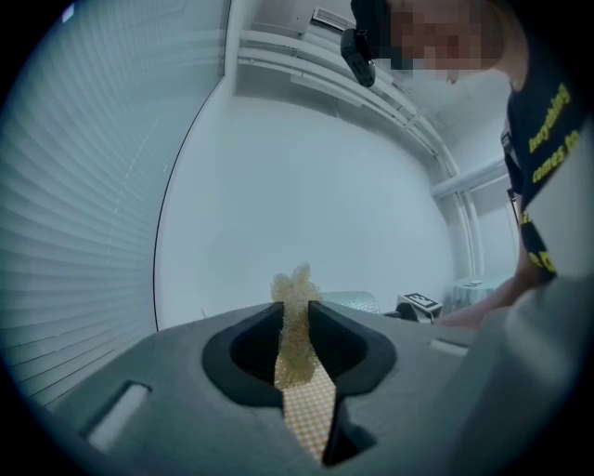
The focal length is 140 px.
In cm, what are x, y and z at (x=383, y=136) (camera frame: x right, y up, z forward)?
(119.3, 138.6, 152.7)

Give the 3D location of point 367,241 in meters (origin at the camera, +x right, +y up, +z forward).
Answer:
(0.510, -0.042, 0.973)

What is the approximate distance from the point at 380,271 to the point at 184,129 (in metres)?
1.405

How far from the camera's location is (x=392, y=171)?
4.417 feet

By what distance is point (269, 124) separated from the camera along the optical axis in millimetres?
935

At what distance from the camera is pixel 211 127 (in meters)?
0.691

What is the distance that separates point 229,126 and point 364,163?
1.204 metres

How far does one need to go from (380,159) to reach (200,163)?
1.671 m

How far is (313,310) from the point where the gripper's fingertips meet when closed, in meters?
0.014

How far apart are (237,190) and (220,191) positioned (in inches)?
3.73

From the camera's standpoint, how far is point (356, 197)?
103.6cm

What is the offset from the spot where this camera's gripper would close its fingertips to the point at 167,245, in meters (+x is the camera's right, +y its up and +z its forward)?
(-0.473, 0.016, 0.280)

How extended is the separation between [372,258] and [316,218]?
526mm

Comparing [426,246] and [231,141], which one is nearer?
[231,141]

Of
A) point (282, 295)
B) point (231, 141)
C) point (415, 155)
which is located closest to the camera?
point (282, 295)

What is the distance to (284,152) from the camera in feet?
2.985

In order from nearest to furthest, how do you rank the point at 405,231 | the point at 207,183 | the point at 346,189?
the point at 207,183
the point at 346,189
the point at 405,231

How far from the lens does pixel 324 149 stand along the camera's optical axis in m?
1.050

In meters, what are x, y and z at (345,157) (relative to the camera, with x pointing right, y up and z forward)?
(0.422, 0.692, 1.113)

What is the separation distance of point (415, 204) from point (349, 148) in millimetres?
1051

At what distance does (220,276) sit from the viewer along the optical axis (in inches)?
24.31

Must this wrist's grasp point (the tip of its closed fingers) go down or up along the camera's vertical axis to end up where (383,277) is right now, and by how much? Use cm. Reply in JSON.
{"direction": "down", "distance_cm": 27.1}

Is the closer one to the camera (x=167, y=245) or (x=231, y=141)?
(x=167, y=245)

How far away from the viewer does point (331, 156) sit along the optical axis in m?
1.056

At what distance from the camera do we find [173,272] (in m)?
0.402

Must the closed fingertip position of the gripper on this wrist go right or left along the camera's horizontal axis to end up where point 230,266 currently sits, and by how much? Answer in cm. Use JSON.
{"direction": "left", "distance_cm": 34.4}

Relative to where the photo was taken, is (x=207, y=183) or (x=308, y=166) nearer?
(x=207, y=183)
